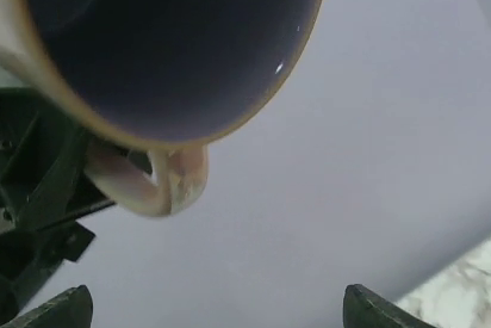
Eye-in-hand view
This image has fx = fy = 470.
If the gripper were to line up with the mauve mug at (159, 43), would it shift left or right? left
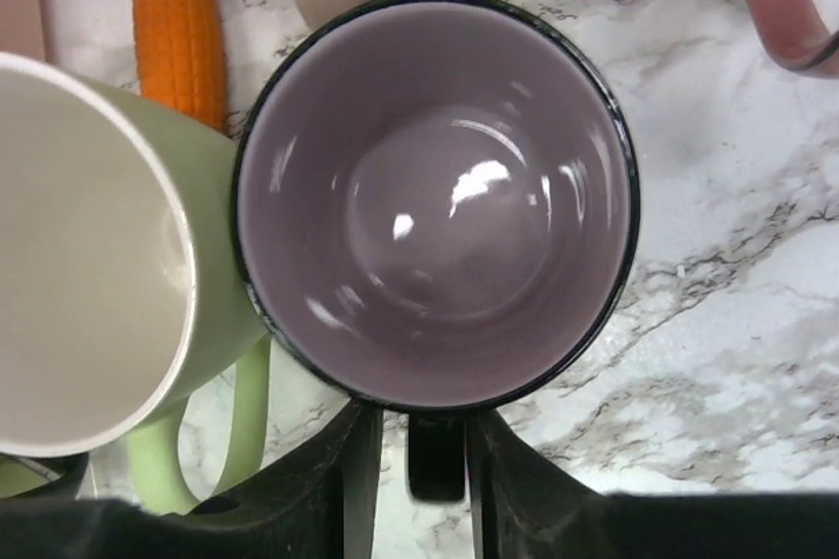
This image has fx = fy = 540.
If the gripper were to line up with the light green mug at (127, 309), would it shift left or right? left
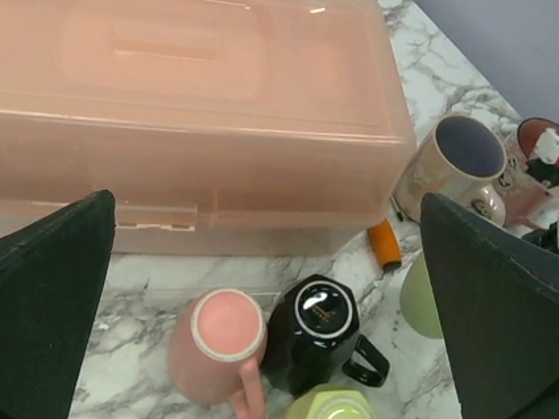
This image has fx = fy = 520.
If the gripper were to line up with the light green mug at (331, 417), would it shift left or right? right
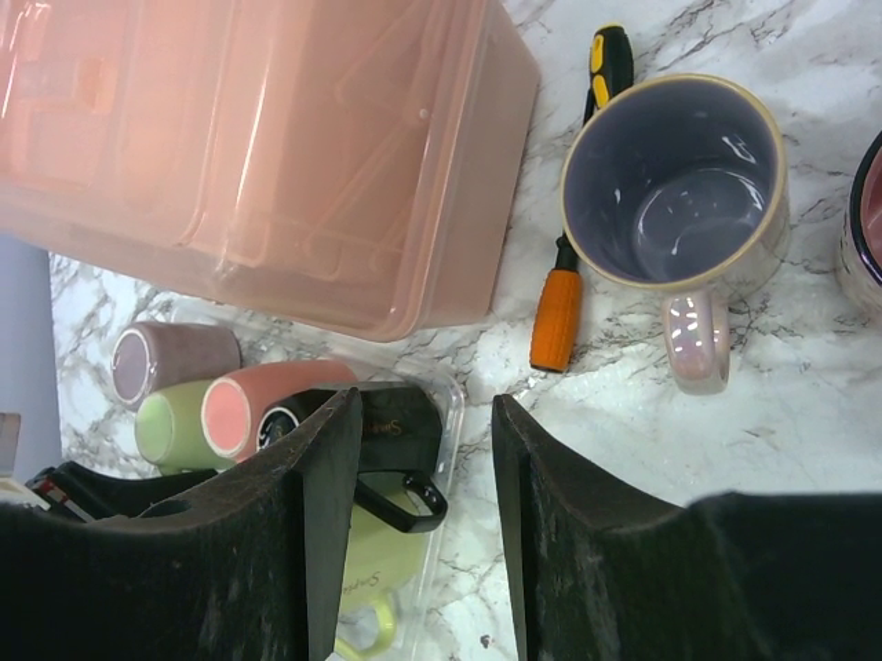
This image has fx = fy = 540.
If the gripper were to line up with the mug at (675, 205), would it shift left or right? right
